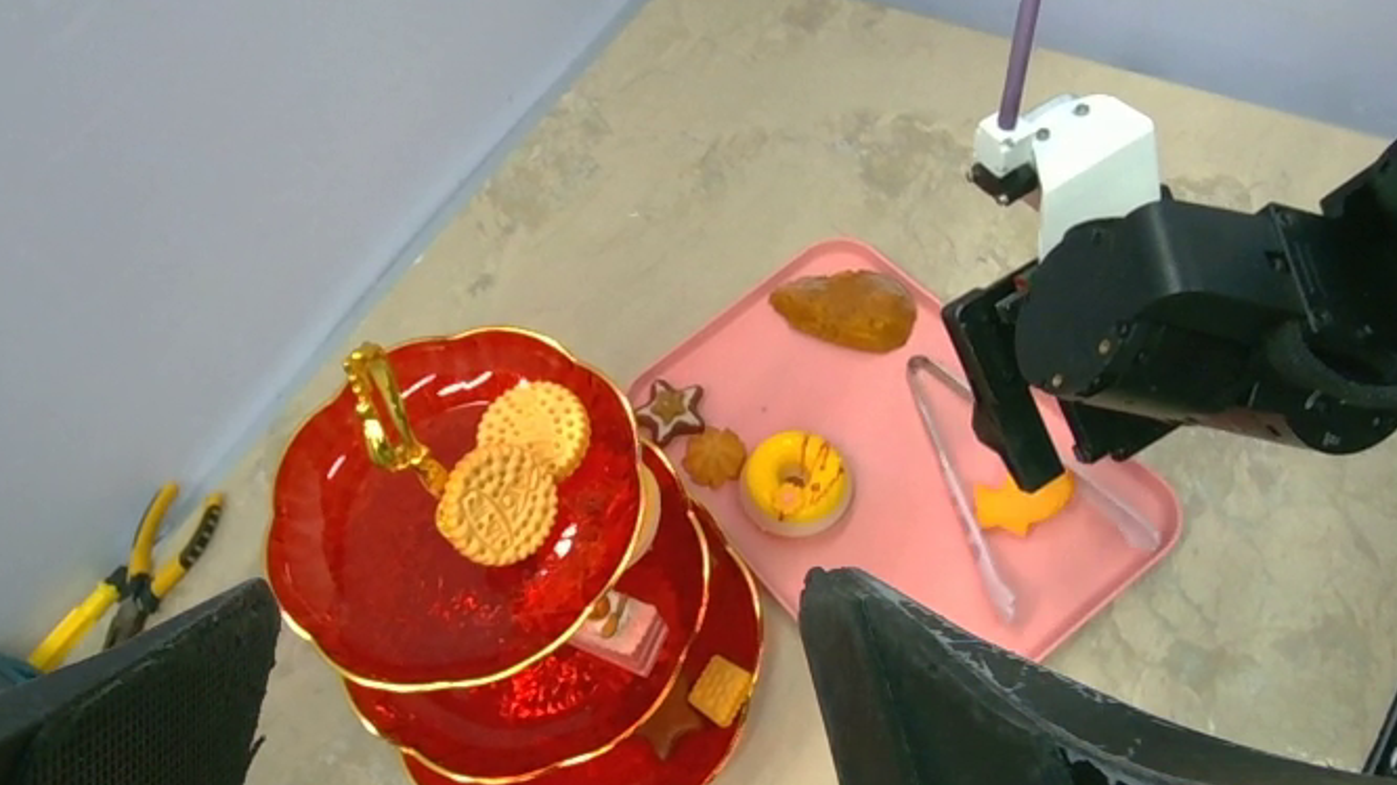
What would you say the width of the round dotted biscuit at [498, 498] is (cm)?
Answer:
4.8 centimeters
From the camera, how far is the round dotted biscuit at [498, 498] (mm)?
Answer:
350 millimeters
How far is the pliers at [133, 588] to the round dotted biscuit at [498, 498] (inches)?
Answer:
17.6 inches
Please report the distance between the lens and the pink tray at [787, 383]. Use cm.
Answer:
62.4 centimeters
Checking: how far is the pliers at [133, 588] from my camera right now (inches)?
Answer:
26.1 inches
